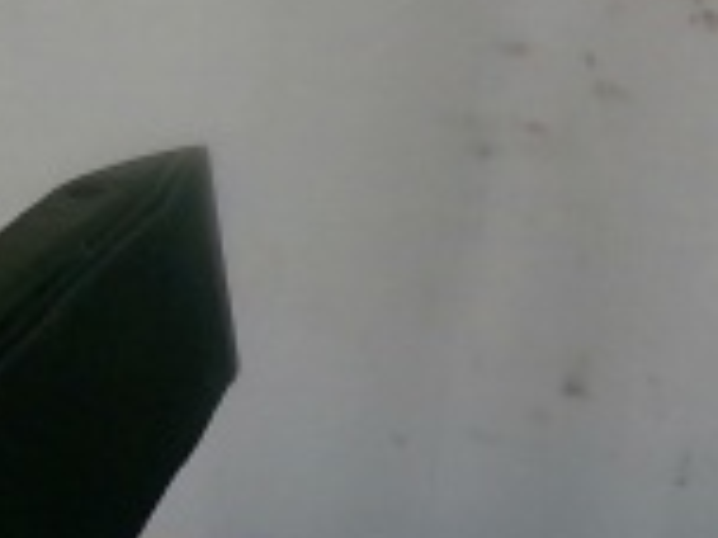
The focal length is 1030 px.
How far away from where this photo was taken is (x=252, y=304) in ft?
1.107

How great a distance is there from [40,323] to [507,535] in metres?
0.270

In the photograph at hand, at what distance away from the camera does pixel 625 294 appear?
29.7 cm

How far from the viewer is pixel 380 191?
1.037 feet

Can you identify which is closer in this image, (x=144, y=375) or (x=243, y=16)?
(x=144, y=375)

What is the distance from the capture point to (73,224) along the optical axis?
0.279 feet

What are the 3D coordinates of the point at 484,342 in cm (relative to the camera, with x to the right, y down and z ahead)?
(3.9, 2.2, 31.4)

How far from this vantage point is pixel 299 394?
1.109 feet

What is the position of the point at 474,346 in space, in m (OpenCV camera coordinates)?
(0.036, 0.024, 0.315)

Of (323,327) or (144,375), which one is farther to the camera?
(323,327)

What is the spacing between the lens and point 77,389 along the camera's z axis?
7.9cm

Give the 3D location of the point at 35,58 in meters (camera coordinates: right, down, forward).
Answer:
(-0.099, -0.067, 0.346)

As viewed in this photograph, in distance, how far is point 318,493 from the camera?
34.2 cm

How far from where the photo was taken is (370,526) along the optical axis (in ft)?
1.110

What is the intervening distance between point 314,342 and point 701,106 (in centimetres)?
13.9

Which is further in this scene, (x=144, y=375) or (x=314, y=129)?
(x=314, y=129)

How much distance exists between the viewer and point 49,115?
0.348 m

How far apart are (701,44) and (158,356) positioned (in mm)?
227

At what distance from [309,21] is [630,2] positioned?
0.318 ft

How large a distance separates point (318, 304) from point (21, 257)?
0.250 meters

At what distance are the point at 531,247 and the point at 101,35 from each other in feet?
0.490
